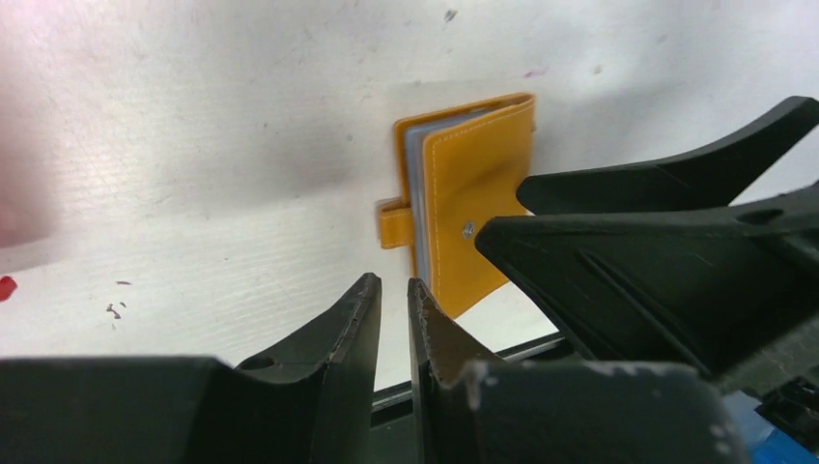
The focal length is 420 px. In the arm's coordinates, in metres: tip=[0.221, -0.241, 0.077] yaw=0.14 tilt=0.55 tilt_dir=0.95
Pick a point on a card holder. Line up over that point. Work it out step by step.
Card holder: at (465, 161)
Going straight down, the gripper lands at: (342, 207)
Gap right in the image: about 0.049 m
Gap up in the image: about 0.027 m
Image right, in the arm's axes = (cos(yaw), sin(yaw)) = (cos(0.14), sin(0.14)) = (0.990, 0.140)
Image up, in the arm's axes = (-sin(yaw), cos(yaw)) = (-0.140, 0.990)
Move = gap right * image right + gap up * image up = 0.049 * (0.990, 0.140) + 0.027 * (-0.140, 0.990) = (0.045, 0.034) m
Target = tip + move = (0.221, -0.241) + (0.045, 0.034) = (0.266, -0.207) m
Length of the move = sqrt(0.045^2 + 0.034^2) = 0.056 m
Already lined up (within 0.02 m)? 0.056 >= 0.02, so no
